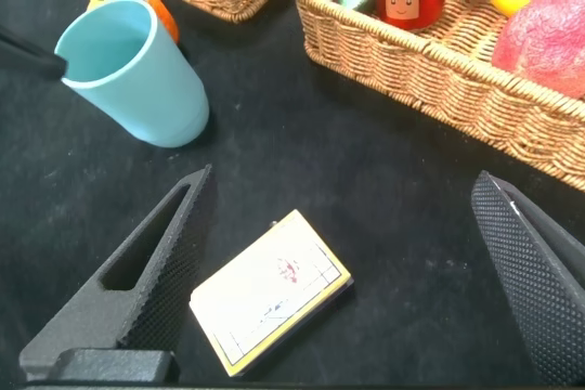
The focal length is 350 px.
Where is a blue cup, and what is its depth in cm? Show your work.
Pixel: (129, 72)
Edge pixels: (95, 105), (178, 49)
Apparent size = sqrt((178 - 95)^2 + (105 - 49)^2) = 100 px
True size ≈ 7.1 cm
Distance = focal length * true size / apparent size = 350 * 7.1 / 100 = 24.9 cm
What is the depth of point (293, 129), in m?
0.296
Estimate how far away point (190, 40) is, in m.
0.367
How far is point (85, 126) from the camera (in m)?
0.348
